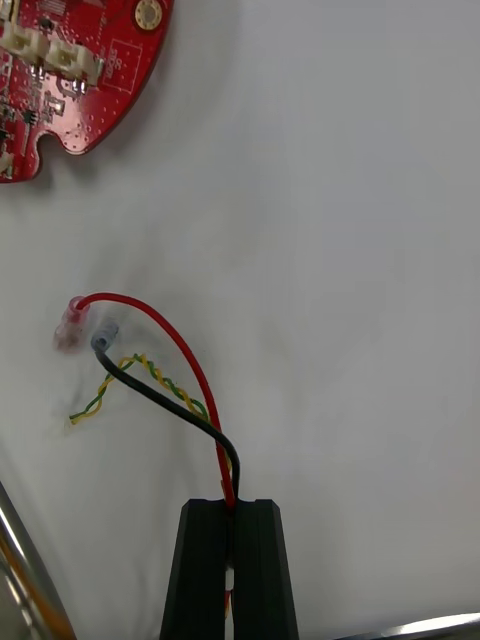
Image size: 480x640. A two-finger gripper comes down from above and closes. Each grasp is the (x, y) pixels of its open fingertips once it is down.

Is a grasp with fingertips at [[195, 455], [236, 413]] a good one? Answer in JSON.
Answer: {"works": true}

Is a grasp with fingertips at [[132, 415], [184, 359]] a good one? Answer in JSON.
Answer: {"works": false, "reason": "misses"}

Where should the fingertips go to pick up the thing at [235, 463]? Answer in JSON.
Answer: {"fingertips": [[210, 477], [238, 399]]}

